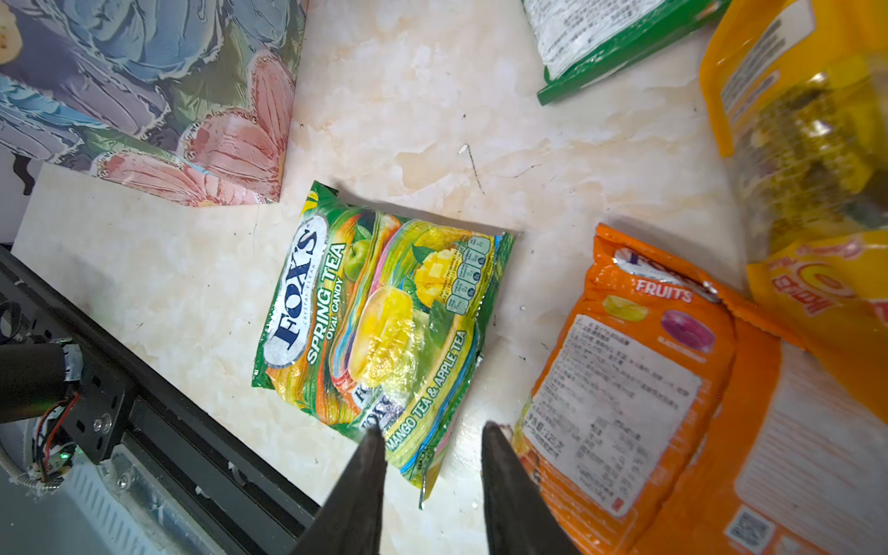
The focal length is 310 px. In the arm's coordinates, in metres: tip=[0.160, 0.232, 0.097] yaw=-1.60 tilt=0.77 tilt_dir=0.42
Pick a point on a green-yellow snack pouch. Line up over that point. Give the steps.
Green-yellow snack pouch: pixel (371, 343)
Going straight down, the gripper lands at: (488, 390)
Offset right in the picture: about -0.054 m
Offset up in the picture: about 0.024 m
Picture right, in the arm's axes = (cos(yaw), sin(yaw)) = (cos(-1.60), sin(-1.60)) = (-0.029, -1.000)
Picture up, in the arm's axes = (-sin(yaw), cos(yaw)) = (1.000, -0.029)
Move = offset right * picture right + offset up * picture up = -0.054 * (-0.029, -1.000) + 0.024 * (1.000, -0.029) = (0.026, 0.053) m
Goal = tip + move = (0.160, 0.232) + (0.026, 0.053) = (0.186, 0.285) m
Length of the move = sqrt(0.026^2 + 0.053^2) = 0.059 m
Lined up to begin with (within 0.02 m)? 0.059 >= 0.02, so no
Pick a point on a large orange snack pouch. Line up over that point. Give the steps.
Large orange snack pouch: pixel (633, 380)
Going straight down, the gripper lands at: (488, 390)
Offset right in the picture: about 0.066 m
Offset up in the picture: about 0.012 m
Picture right, in the arm's axes = (cos(yaw), sin(yaw)) = (cos(-1.60), sin(-1.60)) = (-0.029, -1.000)
Picture up, in the arm's axes = (-sin(yaw), cos(yaw)) = (1.000, -0.029)
Move = offset right * picture right + offset up * picture up = 0.066 * (-0.029, -1.000) + 0.012 * (1.000, -0.029) = (0.010, -0.066) m
Goal = tip + move = (0.160, 0.232) + (0.010, -0.066) = (0.170, 0.166) m
Length of the move = sqrt(0.010^2 + (-0.066)^2) = 0.067 m
Lined up to begin with (within 0.02 m)? 0.067 >= 0.02, so no
